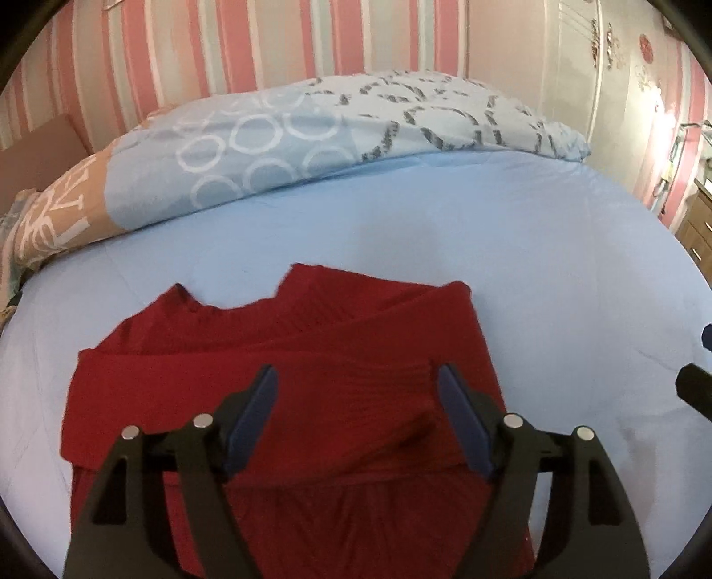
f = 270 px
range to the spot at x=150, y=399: 17.9 cm
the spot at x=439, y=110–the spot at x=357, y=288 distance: 44.6 cm
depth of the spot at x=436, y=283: 27.2 cm
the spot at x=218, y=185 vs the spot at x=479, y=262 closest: the spot at x=479, y=262
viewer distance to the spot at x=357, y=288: 25.7 cm
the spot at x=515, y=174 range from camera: 43.6 cm
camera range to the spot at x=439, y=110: 44.8 cm
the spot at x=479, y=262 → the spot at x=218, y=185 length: 41.6 cm
